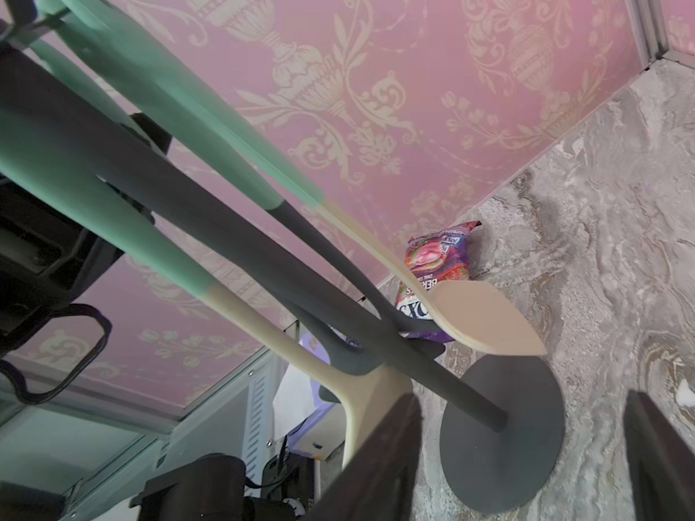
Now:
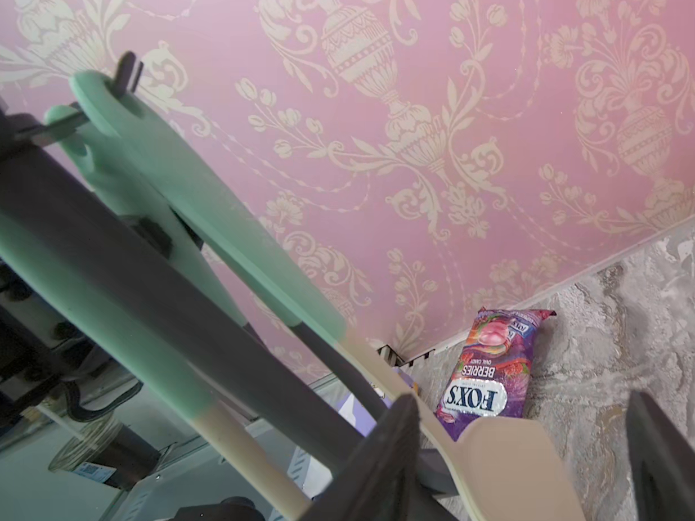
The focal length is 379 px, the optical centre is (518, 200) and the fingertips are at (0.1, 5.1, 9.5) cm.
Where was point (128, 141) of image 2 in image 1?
[118, 33]
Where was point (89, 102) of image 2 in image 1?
out of view
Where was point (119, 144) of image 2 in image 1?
[109, 37]
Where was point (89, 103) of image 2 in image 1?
out of view
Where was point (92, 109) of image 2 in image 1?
[77, 4]
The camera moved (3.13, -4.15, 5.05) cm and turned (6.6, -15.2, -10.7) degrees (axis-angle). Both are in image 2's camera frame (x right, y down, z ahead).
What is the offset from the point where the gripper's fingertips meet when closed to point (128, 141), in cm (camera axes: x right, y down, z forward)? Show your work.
In image 1: (118, 33)
Lens distortion: small
Without the rotation = (118, 33) rotated by (-6.6, 15.2, 10.7) degrees = (322, 61)
Shift in x = 322 - 128 = 194 px
Pixels from centre = 322 - 518 = -196 px
Depth = (focal length * move right - pixels from centre * move ahead) / shift = (379 * 3.13 - (-196) * 5.05) / 194 = (1186.27 - (-989.8)) / 194 = 2176.07 / 194 = 11.2 cm
Right of the camera ≈ -11.6 cm
Down from the camera ≈ -1.6 cm
Offset = (right, down, depth) - fingertips = (-11.6, -1.6, 11.2) - (0.1, 5.1, 9.5) = (-11.7, -6.7, 1.7) cm
Would the fingertips close on that exact spot? no
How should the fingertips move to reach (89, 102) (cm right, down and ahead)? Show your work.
In image 1: out of view, so can't triangulate
Depth by eye ≈ 11.4 cm
Right of the camera ≈ -13.0 cm
Down from the camera ≈ -2.7 cm
Offset = (right, down, depth) - fingertips = (-13.0, -2.7, 11.4) - (0.1, 5.1, 9.5) = (-13.1, -7.8, 1.9) cm
Would the fingertips close on that exact spot? no
